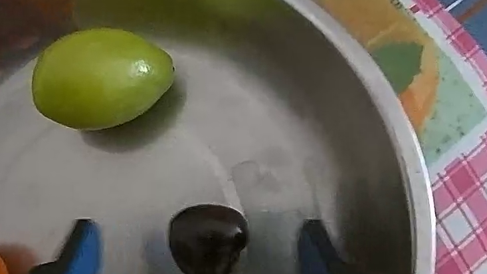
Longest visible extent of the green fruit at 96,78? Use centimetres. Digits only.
5.4
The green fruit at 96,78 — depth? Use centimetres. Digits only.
14.1
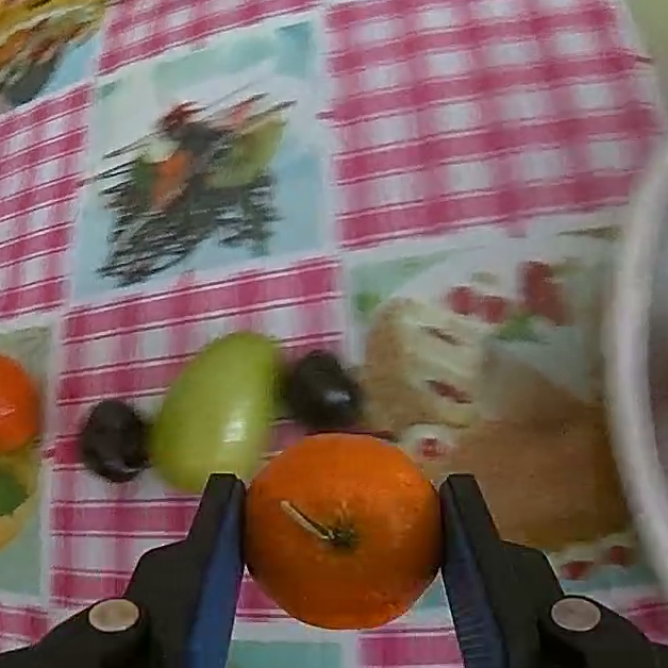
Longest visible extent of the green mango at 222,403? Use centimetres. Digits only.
5.2
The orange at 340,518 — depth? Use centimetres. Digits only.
10.7
